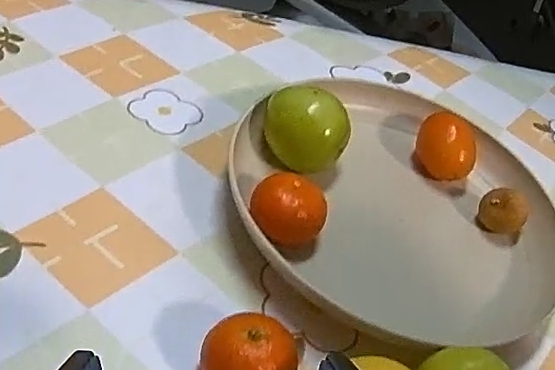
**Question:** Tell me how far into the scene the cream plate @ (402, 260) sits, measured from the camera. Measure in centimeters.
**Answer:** About 34.1 centimeters

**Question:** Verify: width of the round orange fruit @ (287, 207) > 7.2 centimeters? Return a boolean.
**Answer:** False

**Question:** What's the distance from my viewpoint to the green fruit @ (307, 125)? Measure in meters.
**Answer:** About 0.348 meters

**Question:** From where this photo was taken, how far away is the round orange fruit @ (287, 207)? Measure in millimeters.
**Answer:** About 314 millimeters

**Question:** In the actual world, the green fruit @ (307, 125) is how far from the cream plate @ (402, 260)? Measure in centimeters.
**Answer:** About 8.6 centimeters

